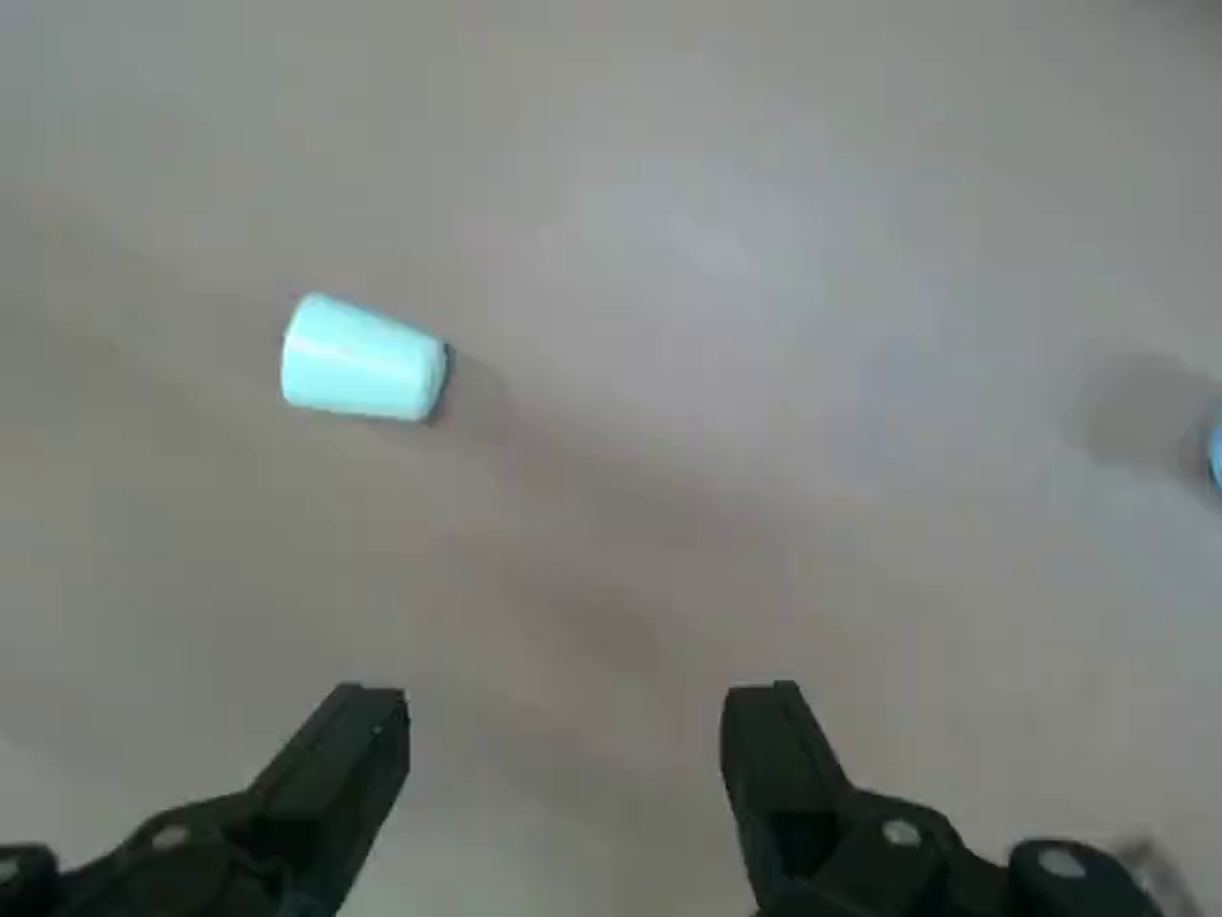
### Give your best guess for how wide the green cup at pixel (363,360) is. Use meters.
0.068 meters

